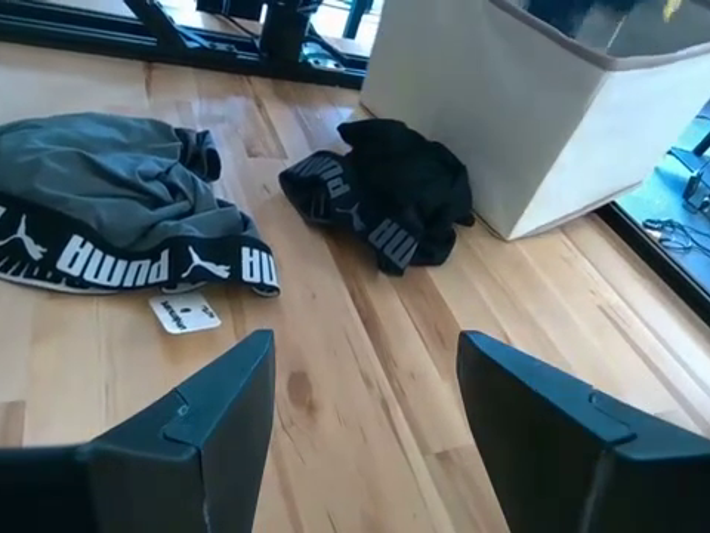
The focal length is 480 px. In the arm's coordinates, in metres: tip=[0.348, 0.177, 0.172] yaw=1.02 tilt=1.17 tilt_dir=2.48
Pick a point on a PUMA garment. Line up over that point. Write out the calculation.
PUMA garment: at (71, 200)
Where the gripper would land: below the picture
Offset right in the picture ≈ -0.151 m
Offset up in the picture ≈ 0.191 m
Picture right, in the arm's axes = (cos(yaw), sin(yaw)) = (cos(1.02), sin(1.02)) = (0.523, 0.852)
Picture up, in the arm's axes = (-sin(yaw), cos(yaw)) = (-0.852, 0.523)
Move = offset right * picture right + offset up * picture up = -0.151 * (0.523, 0.852) + 0.191 * (-0.852, 0.523) = (-0.242, -0.029) m
Goal = tip + move = (0.348, 0.177) + (-0.242, -0.029) = (0.106, 0.148) m
Length of the move = sqrt((-0.242)^2 + (-0.029)^2) = 0.244 m
Lined up before the move (within 0.02 m)? 0.244 >= 0.02, so no
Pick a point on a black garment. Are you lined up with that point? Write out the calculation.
Black garment: at (389, 200)
Where the gripper would land: below the picture
Offset right in the picture ≈ 0.086 m
Offset up in the picture ≈ 0.292 m
Picture right, in the arm's axes = (cos(yaw), sin(yaw)) = (cos(1.02), sin(1.02)) = (0.523, 0.852)
Picture up, in the arm's axes = (-sin(yaw), cos(yaw)) = (-0.852, 0.523)
Move = offset right * picture right + offset up * picture up = 0.086 * (0.523, 0.852) + 0.292 * (-0.852, 0.523) = (-0.204, 0.226) m
Goal = tip + move = (0.348, 0.177) + (-0.204, 0.226) = (0.144, 0.403) m
Length of the move = sqrt((-0.204)^2 + 0.226^2) = 0.304 m
Lined up (within 0.02 m)? 0.304 >= 0.02, so no
